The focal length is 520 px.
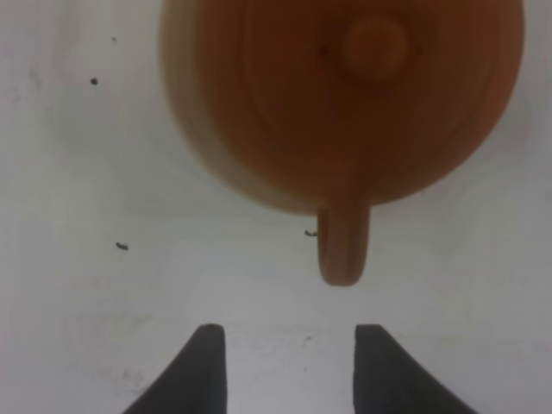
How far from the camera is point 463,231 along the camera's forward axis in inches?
7.82

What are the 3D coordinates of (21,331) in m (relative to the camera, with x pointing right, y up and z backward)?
(-0.093, -0.047, -0.194)

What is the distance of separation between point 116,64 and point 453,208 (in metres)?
0.130

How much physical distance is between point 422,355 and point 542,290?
0.177 feet

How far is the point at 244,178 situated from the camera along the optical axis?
17.8 cm

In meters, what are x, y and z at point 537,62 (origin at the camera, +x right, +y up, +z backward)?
(0.089, 0.048, -0.180)

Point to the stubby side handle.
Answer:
(344,246)

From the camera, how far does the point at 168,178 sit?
183 mm

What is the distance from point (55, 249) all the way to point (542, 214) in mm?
180

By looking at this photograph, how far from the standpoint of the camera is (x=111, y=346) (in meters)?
0.198

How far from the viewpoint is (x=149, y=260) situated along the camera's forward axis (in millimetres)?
190

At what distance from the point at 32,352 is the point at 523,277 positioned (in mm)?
188

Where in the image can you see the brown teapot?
(345,103)

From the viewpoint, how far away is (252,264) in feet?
0.638

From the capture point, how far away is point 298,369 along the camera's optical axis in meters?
0.208

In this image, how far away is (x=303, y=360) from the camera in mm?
207
